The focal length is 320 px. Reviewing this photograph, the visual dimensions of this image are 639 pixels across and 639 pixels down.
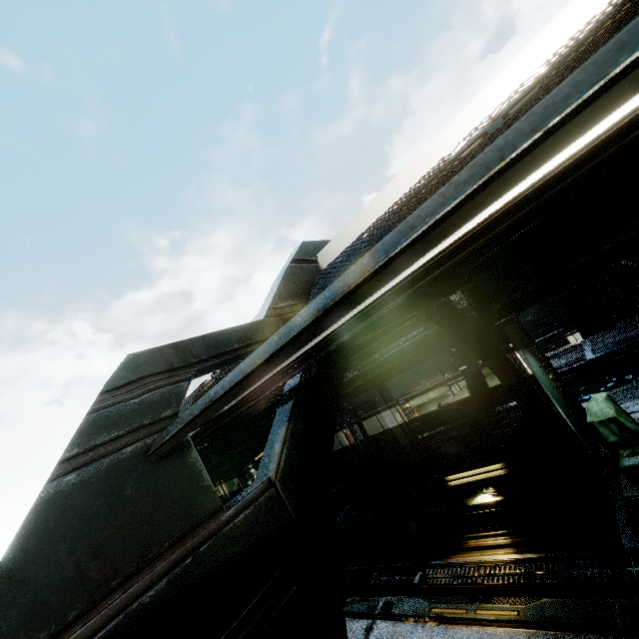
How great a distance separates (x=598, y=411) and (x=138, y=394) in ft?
24.7

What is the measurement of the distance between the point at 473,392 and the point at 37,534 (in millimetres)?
8046

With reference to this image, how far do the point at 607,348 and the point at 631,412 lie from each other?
587cm

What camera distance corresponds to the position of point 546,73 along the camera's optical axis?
160 centimetres

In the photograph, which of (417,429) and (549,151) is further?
(417,429)

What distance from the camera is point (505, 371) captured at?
206 inches

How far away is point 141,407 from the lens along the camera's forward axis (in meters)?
1.39

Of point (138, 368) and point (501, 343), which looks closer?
point (138, 368)

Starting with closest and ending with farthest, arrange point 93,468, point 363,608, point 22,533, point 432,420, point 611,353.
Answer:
point 22,533
point 93,468
point 363,608
point 432,420
point 611,353

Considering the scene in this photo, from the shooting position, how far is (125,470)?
1.24 m

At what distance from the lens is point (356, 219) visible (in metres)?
2.73

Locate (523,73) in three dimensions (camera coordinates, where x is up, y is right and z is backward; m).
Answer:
(1.48, 1.22, -1.92)

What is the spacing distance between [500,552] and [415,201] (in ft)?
20.5

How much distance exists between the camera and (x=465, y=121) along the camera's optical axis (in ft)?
7.00

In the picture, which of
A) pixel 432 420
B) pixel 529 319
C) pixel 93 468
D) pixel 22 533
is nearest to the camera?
pixel 22 533

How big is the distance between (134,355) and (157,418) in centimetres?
31

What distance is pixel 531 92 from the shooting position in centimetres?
172

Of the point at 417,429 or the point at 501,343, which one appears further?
the point at 417,429

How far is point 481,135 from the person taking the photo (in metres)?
1.91

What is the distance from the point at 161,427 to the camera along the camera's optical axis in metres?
1.40

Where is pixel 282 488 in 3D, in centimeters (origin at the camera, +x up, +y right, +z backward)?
(-86, -19, -162)

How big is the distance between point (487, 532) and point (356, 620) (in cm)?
285

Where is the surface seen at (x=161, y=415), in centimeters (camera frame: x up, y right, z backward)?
(-43, -71, -143)
